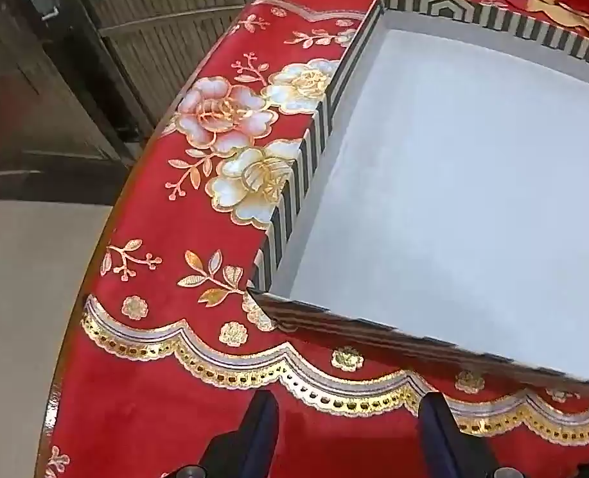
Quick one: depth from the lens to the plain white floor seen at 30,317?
around 1.178 m

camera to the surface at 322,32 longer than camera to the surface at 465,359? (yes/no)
yes

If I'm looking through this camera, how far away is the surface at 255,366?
around 0.159 m

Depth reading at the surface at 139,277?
around 0.179 m

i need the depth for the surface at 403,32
around 0.249 m

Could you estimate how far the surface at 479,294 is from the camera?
around 0.155 m

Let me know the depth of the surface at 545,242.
around 0.161 m

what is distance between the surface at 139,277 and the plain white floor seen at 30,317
around 1.352 m

